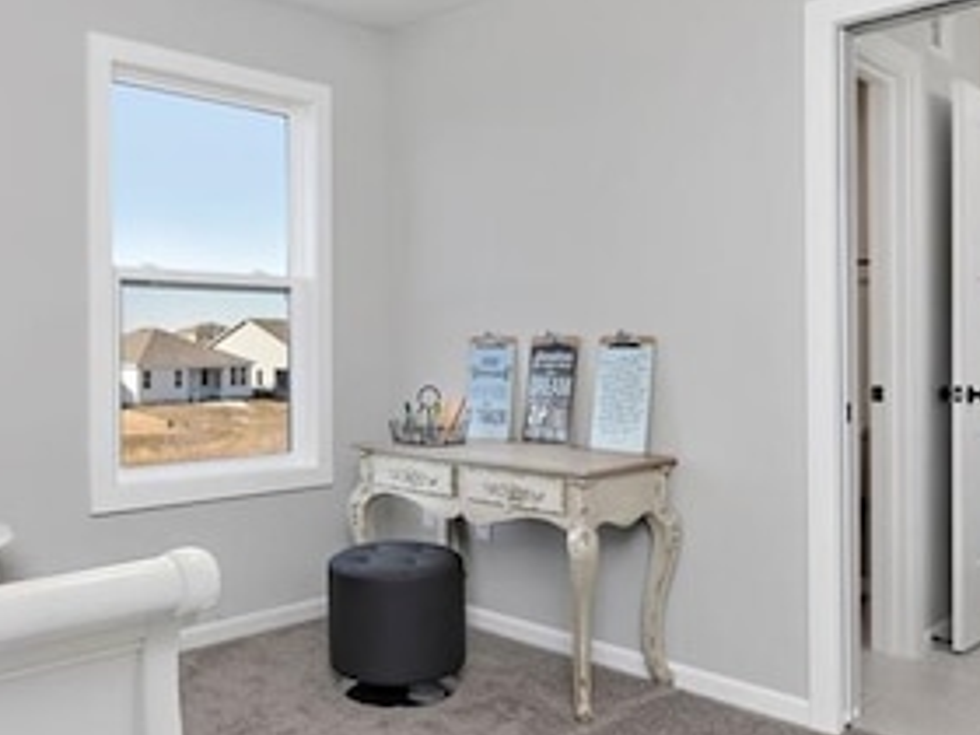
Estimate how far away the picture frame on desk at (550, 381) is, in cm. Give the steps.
Endpoints: (556, 333), (546, 444)
Physical span: about 39.5 cm
Span in the image = sqrt((556 - 546)^2 + (444 - 333)^2) = 111 px
Focal length: about 1030 px
Depth = focal length * physical span / span in the image = 1030 * 39.5 / 111 = 366.5 cm
